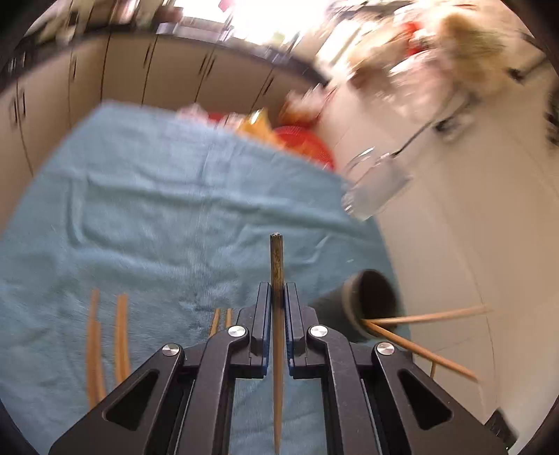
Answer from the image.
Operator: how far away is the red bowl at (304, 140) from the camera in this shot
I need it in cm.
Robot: 83.7
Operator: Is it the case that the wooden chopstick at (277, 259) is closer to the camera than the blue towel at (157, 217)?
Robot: yes
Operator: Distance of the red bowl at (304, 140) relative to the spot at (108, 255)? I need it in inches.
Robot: 32.6
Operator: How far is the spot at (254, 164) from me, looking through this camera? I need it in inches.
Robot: 15.2
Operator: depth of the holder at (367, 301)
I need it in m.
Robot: 0.231
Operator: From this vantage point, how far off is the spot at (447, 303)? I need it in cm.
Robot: 37.3
